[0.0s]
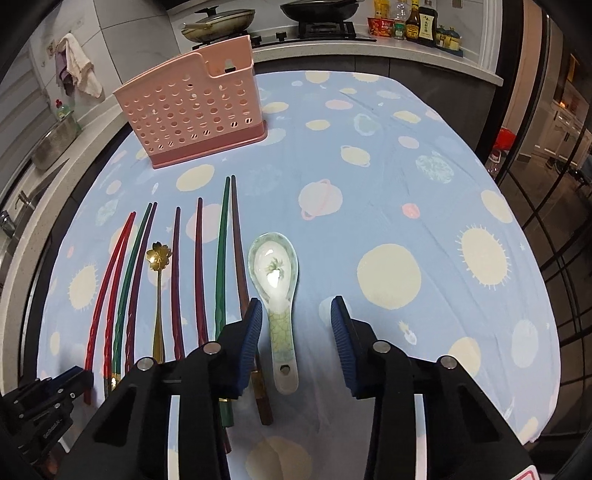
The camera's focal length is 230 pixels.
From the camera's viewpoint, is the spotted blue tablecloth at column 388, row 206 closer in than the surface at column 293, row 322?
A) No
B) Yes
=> A
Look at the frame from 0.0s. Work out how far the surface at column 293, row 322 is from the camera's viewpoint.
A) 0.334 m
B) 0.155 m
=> B
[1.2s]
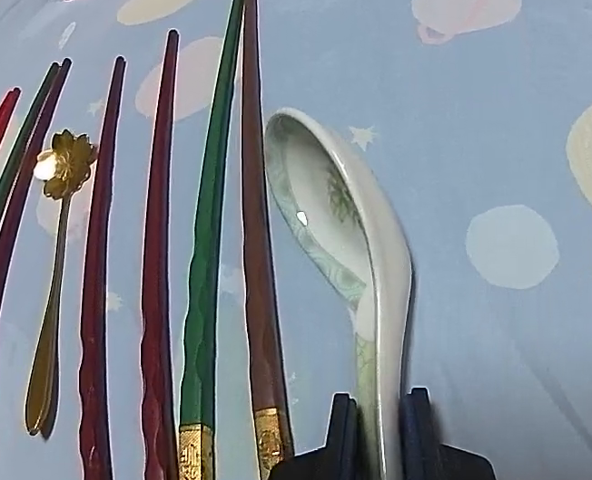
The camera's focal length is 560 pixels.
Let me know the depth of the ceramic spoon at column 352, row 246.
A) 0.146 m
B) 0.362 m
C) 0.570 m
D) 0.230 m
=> A
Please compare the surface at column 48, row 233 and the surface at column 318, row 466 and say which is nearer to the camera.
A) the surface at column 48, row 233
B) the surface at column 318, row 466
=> B
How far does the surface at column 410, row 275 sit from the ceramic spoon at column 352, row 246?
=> 0.018 m.
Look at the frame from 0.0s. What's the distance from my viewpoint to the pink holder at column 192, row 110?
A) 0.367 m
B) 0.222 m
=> B
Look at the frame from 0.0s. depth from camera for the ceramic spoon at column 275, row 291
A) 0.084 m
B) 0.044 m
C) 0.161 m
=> C
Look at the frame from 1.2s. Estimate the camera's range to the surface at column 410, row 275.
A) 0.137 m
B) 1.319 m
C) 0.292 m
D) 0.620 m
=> A
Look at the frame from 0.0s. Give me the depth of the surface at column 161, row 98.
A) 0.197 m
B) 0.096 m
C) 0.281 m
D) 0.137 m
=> A
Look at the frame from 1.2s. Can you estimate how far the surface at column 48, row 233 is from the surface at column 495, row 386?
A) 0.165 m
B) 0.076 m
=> A
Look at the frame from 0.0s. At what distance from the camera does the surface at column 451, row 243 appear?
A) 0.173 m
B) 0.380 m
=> A
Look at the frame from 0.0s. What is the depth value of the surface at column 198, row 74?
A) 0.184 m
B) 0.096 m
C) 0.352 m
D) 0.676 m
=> A
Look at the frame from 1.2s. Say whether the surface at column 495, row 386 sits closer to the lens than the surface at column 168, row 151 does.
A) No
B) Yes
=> B
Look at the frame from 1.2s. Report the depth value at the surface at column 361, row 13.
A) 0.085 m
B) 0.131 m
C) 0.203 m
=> C
